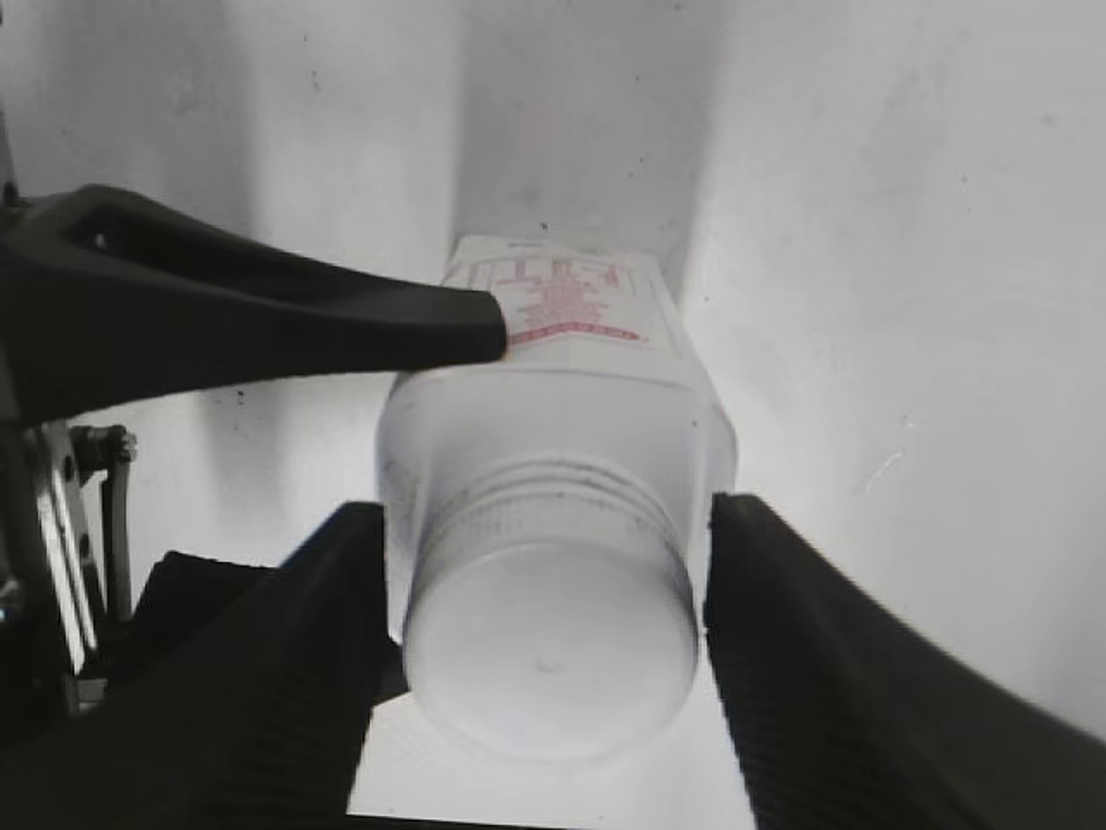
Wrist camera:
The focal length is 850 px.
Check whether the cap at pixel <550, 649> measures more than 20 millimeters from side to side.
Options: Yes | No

Yes

